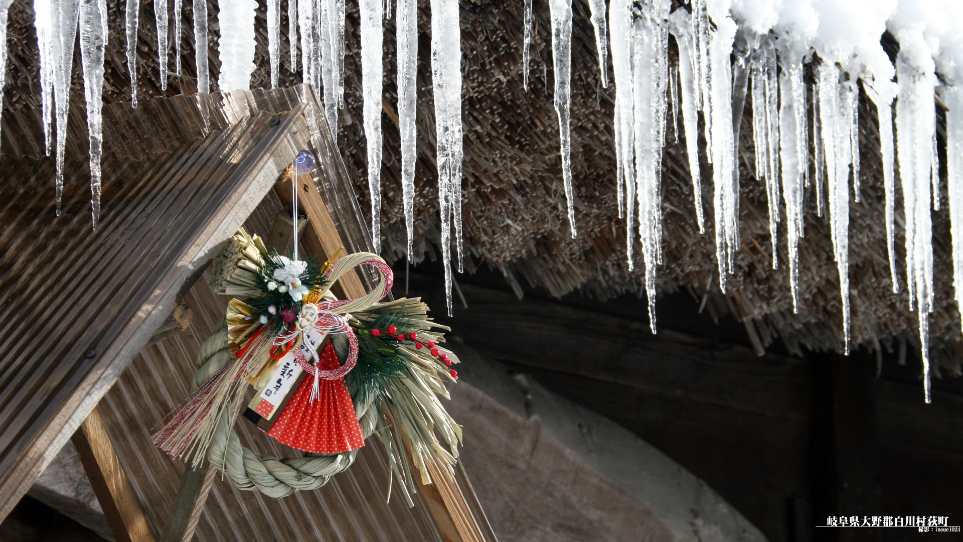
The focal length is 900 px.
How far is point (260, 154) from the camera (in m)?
0.86
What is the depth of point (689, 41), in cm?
122.4
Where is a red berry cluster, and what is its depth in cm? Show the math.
Position in the image: (417, 345)
Opposite edges: (373, 329), (457, 371)
Size in the image = √((457 - 373)² + (371 - 329)²) = 94 px
True size ≈ 9.5 cm
Depth = focal length · true size / size in the image = 900 · 9.5 / 94 = 91.0 cm
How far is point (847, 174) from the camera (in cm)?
132.2
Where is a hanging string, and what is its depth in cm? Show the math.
Position in the image: (299, 171)
Opposite edges: (291, 258), (303, 149)
Size in the image = √((303 - 291)² + (258 - 149)²) = 110 px
True size ≈ 11.4 cm
Depth = focal length · true size / size in the image = 900 · 11.4 / 110 = 93.3 cm
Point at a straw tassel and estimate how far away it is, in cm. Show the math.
Position in the image: (208, 404)
Opposite edges: (168, 454), (266, 337)
Size in the image = √((266 - 168)² + (454 - 337)²) = 153 px
True size ≈ 14.6 cm
Depth = focal length · true size / size in the image = 900 · 14.6 / 153 = 85.9 cm
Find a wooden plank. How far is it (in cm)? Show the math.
Position in the image: (321, 232)
Opposite edges: (287, 175), (355, 298)
Size in the image = √((355 - 287)² + (298 - 175)²) = 141 px
True size ≈ 15.1 cm
Depth = focal length · true size / size in the image = 900 · 15.1 / 141 = 96.4 cm
